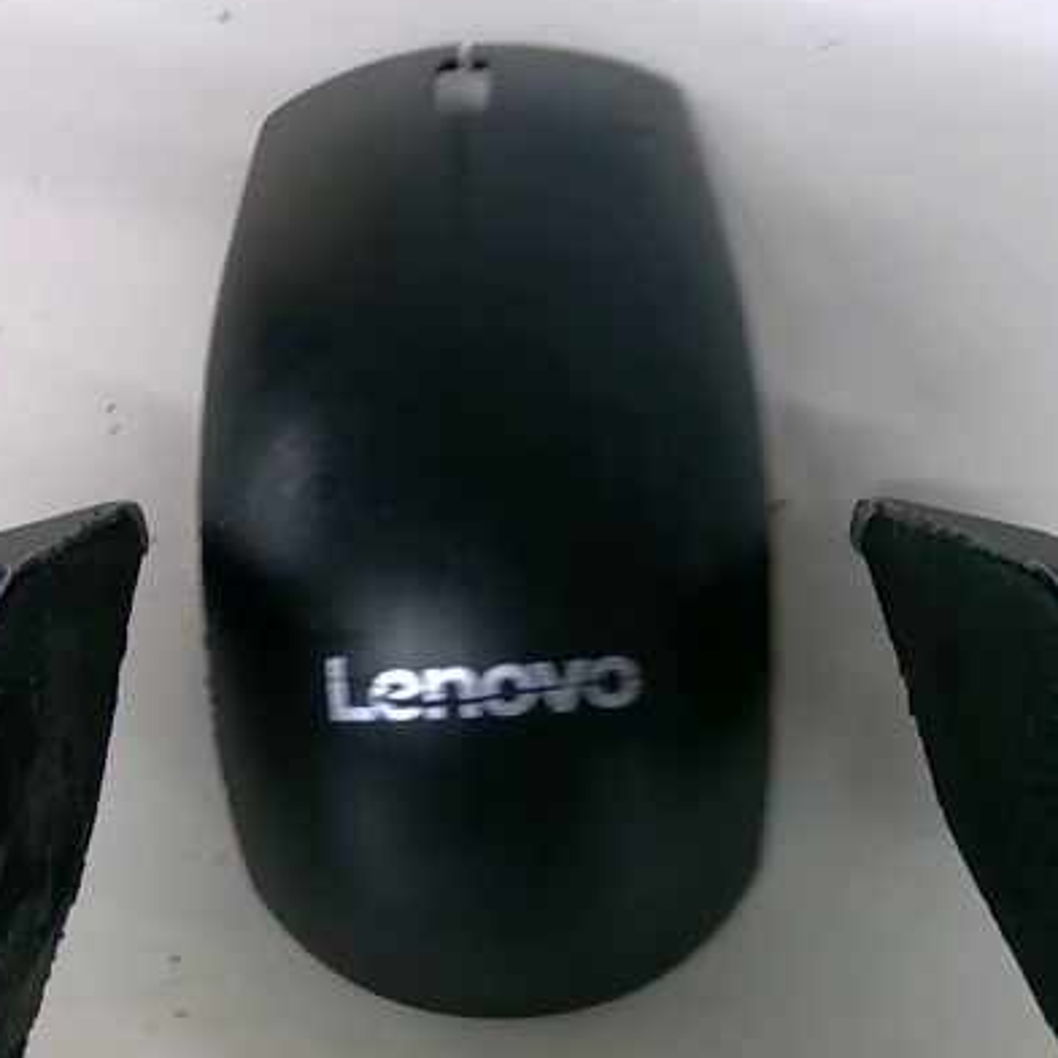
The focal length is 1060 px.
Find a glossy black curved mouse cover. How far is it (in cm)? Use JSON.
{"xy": [484, 511], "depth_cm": 9.5}
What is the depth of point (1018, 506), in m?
0.11
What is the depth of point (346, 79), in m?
0.13
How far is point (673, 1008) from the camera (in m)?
0.10
